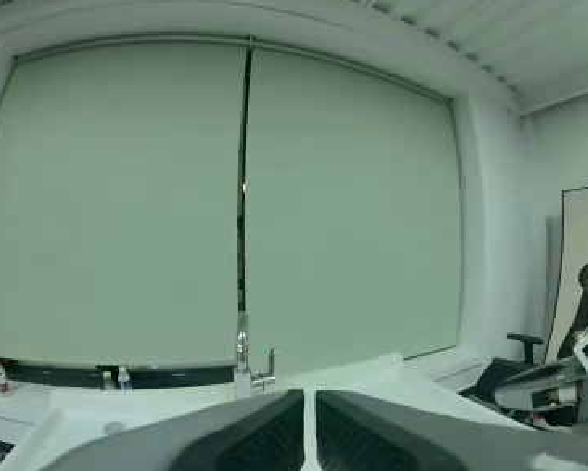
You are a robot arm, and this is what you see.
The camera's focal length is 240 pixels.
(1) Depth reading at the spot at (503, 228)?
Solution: Roughly 1.59 metres.
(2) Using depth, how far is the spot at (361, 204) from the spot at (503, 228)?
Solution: Straight line: 1.28 metres.
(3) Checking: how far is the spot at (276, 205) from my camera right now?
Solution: Somewhere near 1.31 metres.
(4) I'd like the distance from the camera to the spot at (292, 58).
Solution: It's roughly 1.43 metres from the lens.
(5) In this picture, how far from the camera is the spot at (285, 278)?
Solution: Somewhere near 1.28 metres.
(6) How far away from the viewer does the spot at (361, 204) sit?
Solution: 1.45 metres.
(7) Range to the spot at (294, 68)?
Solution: Around 1.43 metres.
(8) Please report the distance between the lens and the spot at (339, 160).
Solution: I'd estimate 1.44 metres.
